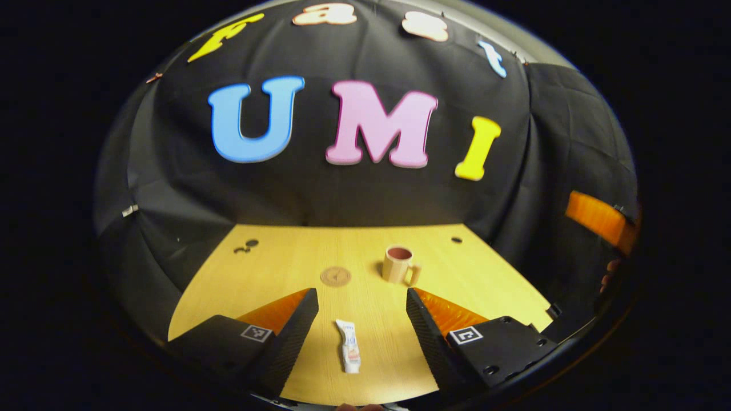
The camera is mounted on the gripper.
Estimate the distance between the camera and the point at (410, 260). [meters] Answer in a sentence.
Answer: Along the camera's viewing axis, the point at (410, 260) is 0.461 m out.
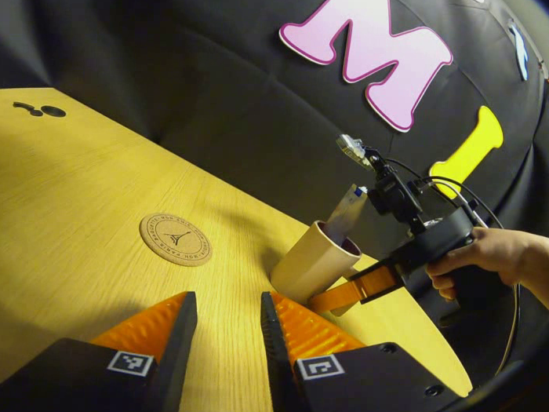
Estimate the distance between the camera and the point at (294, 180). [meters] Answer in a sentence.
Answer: Along the camera's viewing axis, the point at (294, 180) is 0.565 m out.
